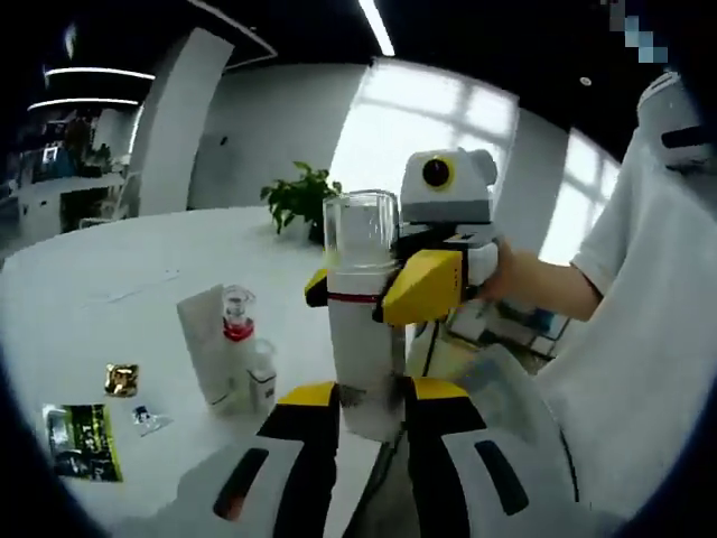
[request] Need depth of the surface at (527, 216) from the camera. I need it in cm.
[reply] Approximately 198.4 cm.
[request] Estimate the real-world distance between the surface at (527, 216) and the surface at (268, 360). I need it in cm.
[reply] Approximately 259.1 cm.
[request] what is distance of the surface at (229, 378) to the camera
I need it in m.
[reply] Approximately 0.241 m.
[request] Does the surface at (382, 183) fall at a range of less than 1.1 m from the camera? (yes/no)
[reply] No.
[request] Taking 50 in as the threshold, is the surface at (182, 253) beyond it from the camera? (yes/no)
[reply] No.
